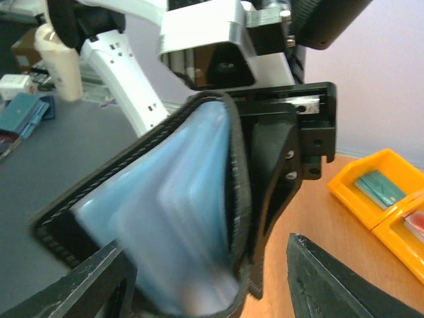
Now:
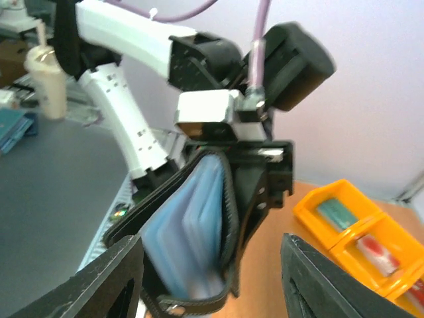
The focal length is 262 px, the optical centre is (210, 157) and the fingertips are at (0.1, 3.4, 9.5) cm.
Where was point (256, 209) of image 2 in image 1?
[284, 179]
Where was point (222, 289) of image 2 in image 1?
[236, 294]
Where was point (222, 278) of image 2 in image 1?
[235, 277]
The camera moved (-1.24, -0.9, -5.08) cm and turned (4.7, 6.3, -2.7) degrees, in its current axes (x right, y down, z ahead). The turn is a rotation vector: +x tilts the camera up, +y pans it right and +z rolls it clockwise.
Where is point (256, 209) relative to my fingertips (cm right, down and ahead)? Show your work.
Same point in image 1: (284, 179)
Lens distortion: small
Without the rotation = (284, 179) rotated by (-4.7, -6.3, 2.7) degrees = (253, 203)
Parallax in y = 203 - 209 = -6 px, too small to triangulate
Depth ~ 22.8 cm
Right of the camera = (x - centre x) * depth / focal length = (256 - 210) * 22.8 / 262 = 4.0 cm
Down from the camera = (y - centre y) * depth / focal length = (209 - 157) * 22.8 / 262 = 4.5 cm
Offset = (right, down, depth) - fingertips = (4.0, 4.5, 22.8) - (0.1, 3.4, 9.5) = (3.9, 1.1, 13.3) cm
Would closing now pinch that exact spot? no
